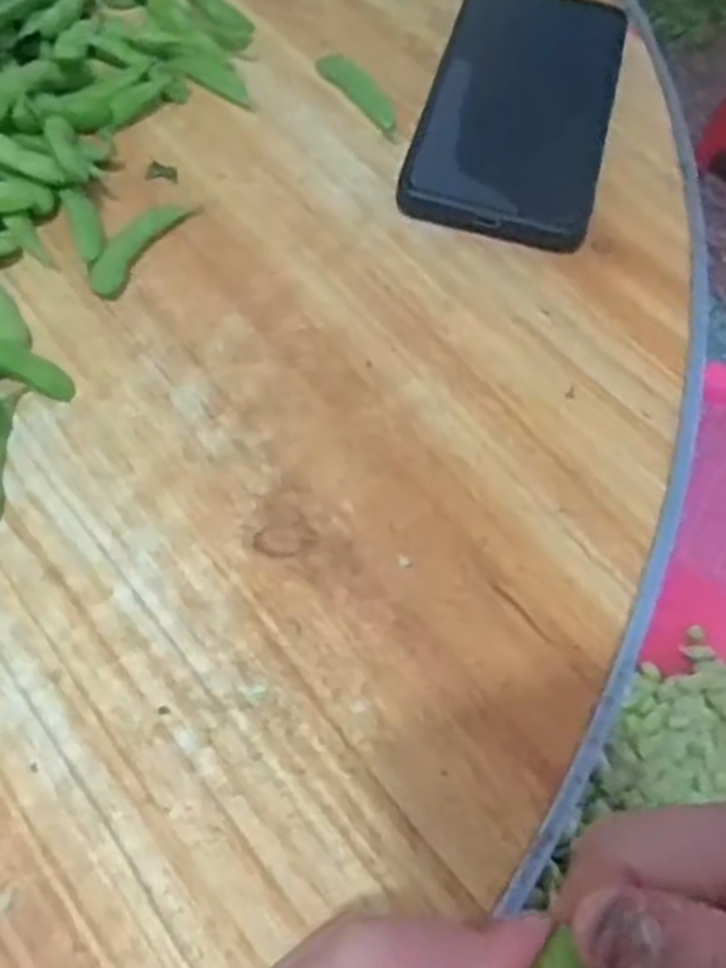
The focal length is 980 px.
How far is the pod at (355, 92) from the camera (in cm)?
43.3
